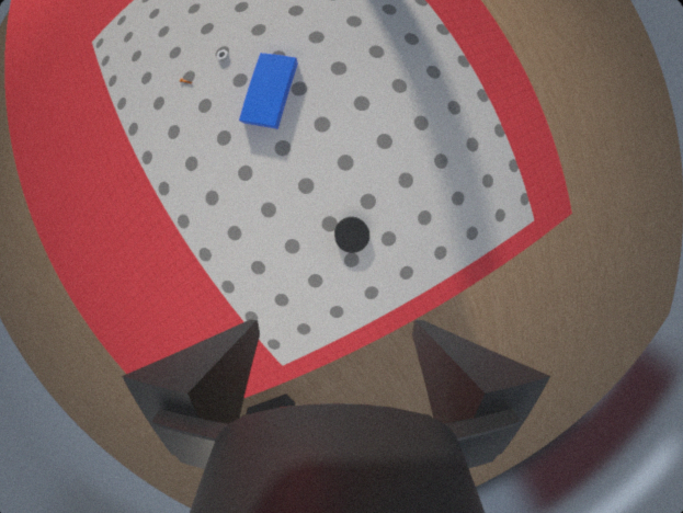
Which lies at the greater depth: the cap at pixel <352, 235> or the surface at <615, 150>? the surface at <615, 150>
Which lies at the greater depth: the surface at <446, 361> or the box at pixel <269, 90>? the box at pixel <269, 90>
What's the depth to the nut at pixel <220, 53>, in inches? approximately 9.0 inches
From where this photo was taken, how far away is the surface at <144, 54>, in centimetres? approximately 21.5 centimetres
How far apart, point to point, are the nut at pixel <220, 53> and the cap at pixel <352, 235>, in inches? approximately 11.0 inches
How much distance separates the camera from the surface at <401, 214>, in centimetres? approximately 30.9 centimetres
